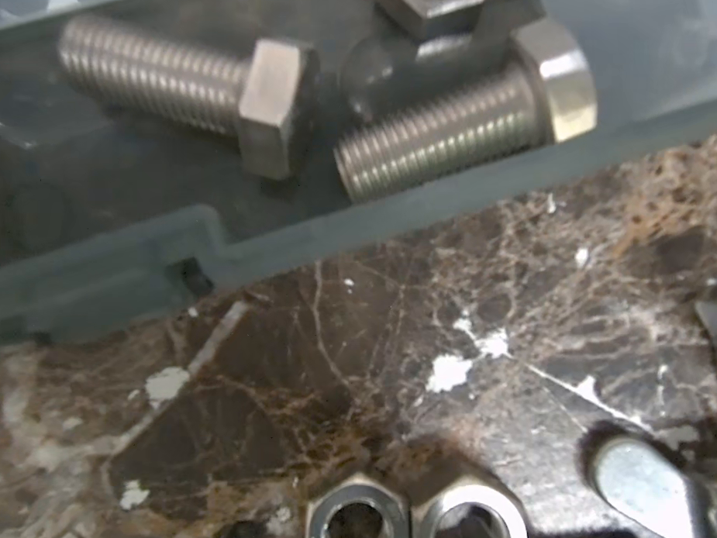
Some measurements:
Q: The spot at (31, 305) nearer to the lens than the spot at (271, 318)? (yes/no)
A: yes
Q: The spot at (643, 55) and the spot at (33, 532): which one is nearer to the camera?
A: the spot at (643, 55)
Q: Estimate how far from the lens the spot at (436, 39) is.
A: 0.120m
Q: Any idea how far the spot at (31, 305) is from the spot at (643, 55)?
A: 0.102m
